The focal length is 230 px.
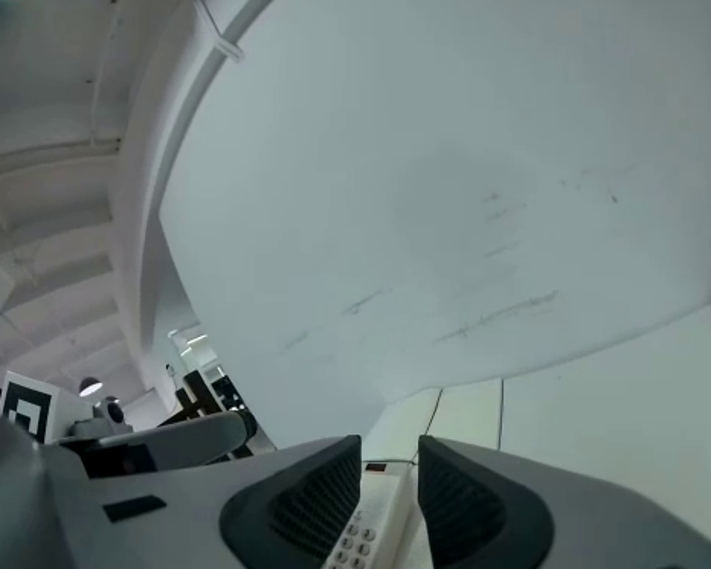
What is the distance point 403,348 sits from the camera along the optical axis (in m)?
0.53

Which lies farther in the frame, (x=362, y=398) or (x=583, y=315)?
(x=362, y=398)

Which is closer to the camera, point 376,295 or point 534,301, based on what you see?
point 534,301

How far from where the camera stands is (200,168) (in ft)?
2.89

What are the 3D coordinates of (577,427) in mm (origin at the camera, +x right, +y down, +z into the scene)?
(315, 194, 194)

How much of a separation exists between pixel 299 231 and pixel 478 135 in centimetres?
47.9

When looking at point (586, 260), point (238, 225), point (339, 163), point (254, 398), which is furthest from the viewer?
point (254, 398)

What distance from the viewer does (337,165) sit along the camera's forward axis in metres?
0.54

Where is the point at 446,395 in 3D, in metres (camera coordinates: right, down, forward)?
(0.203, 0.249, 0.450)

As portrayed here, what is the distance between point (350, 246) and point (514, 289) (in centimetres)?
37.4

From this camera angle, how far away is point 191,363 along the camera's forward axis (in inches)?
182.99

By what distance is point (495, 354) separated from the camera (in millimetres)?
410

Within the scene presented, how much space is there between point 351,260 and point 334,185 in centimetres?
18.4

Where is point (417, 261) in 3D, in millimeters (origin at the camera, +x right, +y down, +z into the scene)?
(128, -50, 475)

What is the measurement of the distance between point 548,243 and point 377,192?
35.5 centimetres

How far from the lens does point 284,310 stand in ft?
2.44

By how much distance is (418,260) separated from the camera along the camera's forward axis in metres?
0.47

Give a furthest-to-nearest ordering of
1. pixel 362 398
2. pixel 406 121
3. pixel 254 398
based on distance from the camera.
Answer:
pixel 254 398 → pixel 362 398 → pixel 406 121

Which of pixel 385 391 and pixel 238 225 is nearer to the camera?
pixel 385 391

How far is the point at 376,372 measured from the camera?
593mm

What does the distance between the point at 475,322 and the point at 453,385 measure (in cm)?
16.7

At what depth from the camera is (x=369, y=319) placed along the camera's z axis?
1.864ft

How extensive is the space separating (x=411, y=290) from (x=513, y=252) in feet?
0.73
